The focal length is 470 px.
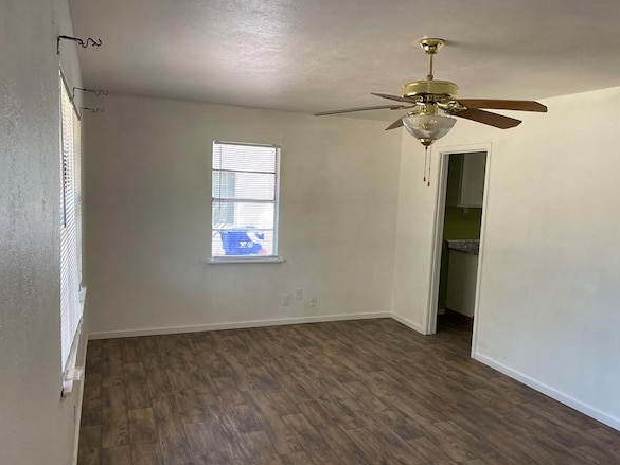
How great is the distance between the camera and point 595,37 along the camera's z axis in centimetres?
233

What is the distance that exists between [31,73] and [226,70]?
7.59 ft

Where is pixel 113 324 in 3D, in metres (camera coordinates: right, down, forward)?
(-1.98, 0.93, 4.75)

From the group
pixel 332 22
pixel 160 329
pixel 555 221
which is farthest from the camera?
pixel 160 329

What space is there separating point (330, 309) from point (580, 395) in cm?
283

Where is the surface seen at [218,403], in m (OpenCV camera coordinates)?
(-0.67, 1.26, 3.46)

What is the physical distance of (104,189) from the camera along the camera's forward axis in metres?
4.57

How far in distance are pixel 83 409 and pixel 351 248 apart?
333 cm

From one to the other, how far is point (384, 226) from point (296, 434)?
323 cm

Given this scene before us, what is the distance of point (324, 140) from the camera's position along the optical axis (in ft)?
17.7

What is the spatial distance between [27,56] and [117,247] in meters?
3.80

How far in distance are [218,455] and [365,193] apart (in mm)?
3579

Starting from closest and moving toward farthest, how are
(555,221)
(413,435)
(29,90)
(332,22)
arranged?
(29,90) < (332,22) < (413,435) < (555,221)

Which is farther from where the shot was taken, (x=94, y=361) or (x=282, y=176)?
(x=282, y=176)

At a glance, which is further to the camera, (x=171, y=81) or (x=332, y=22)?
(x=171, y=81)

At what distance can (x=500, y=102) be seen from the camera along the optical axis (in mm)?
2369

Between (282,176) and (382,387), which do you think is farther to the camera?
(282,176)

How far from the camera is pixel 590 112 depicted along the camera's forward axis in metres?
3.47

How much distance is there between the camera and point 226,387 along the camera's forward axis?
3728 millimetres

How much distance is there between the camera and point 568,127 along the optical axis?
11.9ft

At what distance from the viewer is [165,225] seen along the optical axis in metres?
4.83

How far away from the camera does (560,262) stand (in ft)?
12.2

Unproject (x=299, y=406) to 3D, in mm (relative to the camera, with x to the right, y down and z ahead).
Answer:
(-78, 1288, 3448)
